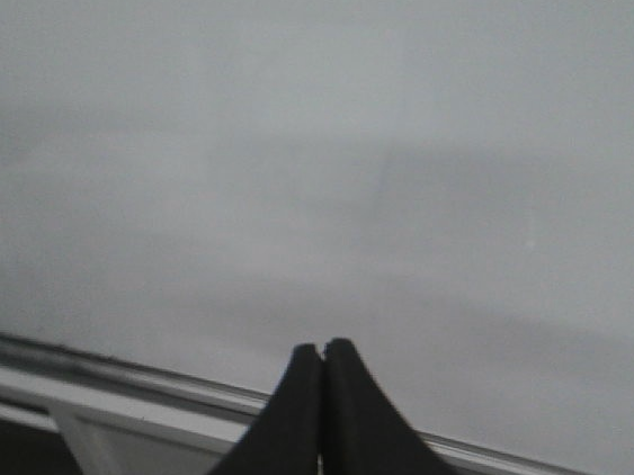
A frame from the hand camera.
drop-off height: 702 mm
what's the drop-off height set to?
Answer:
the drop-off height is 702 mm.
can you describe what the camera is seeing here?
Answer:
most of the view is a plain, blurry pale grey surface with nothing obvious on it. a shiny metal-looking rail or edge runs along the bottom at a slight slant. the dark tips of the gripper poke up at the bottom, near the middle.
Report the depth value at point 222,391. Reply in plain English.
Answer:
Point 222,391 lies at roughly 308 millimetres from the camera.
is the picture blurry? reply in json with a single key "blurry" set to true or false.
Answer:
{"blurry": true}
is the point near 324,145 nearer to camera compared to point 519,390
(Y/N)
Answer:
Y
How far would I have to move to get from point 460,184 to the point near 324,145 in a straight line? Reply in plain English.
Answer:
The direct distance between point 460,184 and the point near 324,145 works out to 53 millimetres.
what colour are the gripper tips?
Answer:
black or very dark grey
